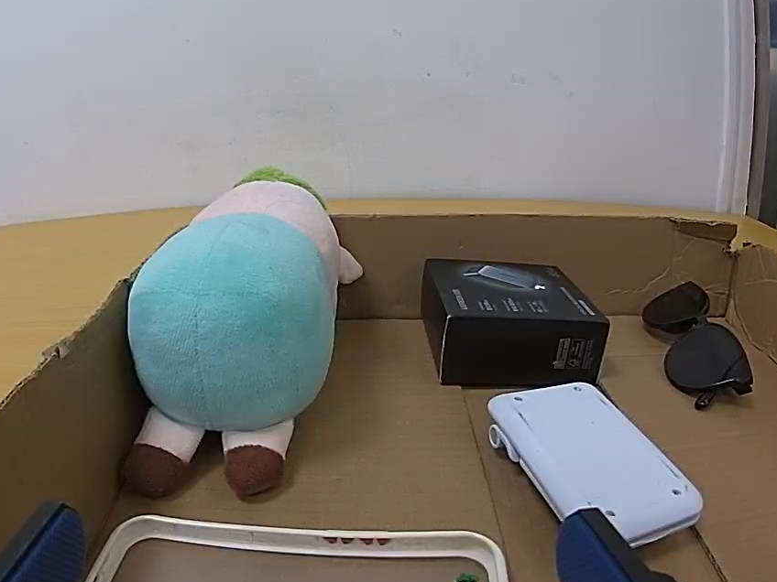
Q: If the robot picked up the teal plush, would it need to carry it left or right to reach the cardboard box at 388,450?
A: right
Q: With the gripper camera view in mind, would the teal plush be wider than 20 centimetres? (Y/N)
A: N
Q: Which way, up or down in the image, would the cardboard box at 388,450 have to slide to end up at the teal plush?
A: up
